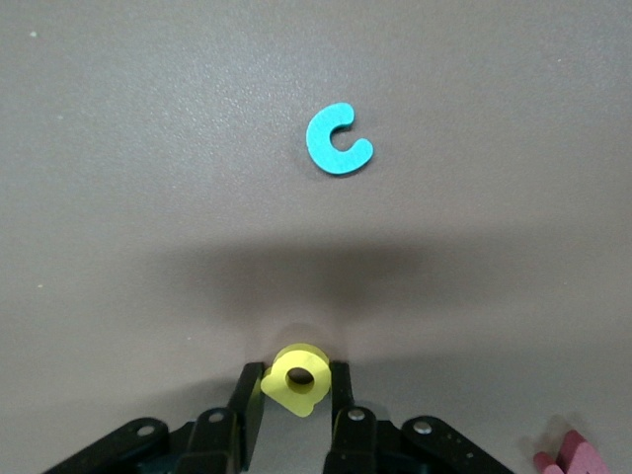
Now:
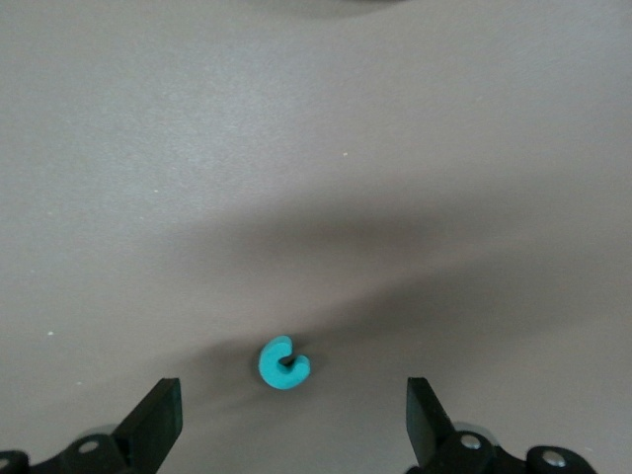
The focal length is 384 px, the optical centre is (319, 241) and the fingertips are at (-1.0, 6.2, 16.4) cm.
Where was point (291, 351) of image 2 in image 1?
[353, 118]
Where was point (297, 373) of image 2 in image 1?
[357, 154]
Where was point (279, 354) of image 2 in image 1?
[336, 120]
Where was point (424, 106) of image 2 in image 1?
out of view
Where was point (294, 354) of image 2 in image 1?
[355, 132]
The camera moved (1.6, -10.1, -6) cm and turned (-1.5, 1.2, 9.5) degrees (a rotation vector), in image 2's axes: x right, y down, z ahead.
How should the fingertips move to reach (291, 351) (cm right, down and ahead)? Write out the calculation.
In image 1: (353, 118)
Lens distortion: small
Without the rotation = (353, 118) rotated by (1.5, -1.2, -9.5) degrees = (323, 104)
Shift in y = 104 - 351 = -247 px
Pixels from centre = 104 - 241 = -137 px
Depth = (focal length · move down - pixels from centre · move ahead) / shift = (384 · (-10.1) - (-137) · (-6)) / (-247) = (-3878.4 - 822) / (-247) = -4700.4 / (-247) = 19.0 cm
Right of the camera = (x - centre x) · depth / focal length = (291 - 319) · 19.0 / 384 = -1.4 cm
Down from the camera = (y - centre y) · depth / focal length = (351 - 241) · 19.0 / 384 = 5.4 cm
Offset = (right, down, depth) - fingertips = (-1.4, 5.4, 19.0) - (-1.0, 6.2, 16.4) = (-0.4, -0.8, 2.6) cm
Between the fingers? no
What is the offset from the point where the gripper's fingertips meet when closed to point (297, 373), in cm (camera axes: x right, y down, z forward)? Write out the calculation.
In image 1: (357, 154)
Lens distortion: small
Without the rotation = (357, 154) rotated by (1.5, -1.2, -9.5) degrees = (333, 139)
Shift in y = 139 - 373 = -234 px
Pixels from centre = 139 - 241 = -102 px
Depth = (focal length · move down - pixels from centre · move ahead) / shift = (384 · (-10.1) - (-102) · (-6)) / (-234) = (-3878.4 - 612) / (-234) = -4490.4 / (-234) = 19.2 cm
Right of the camera = (x - centre x) · depth / focal length = (297 - 319) · 19.2 / 384 = -1.1 cm
Down from the camera = (y - centre y) · depth / focal length = (373 - 241) · 19.2 / 384 = 6.6 cm
Offset = (right, down, depth) - fingertips = (-1.1, 6.6, 19.2) - (-1.0, 6.2, 16.4) = (-0.1, 0.4, 2.8) cm
Between the fingers? no
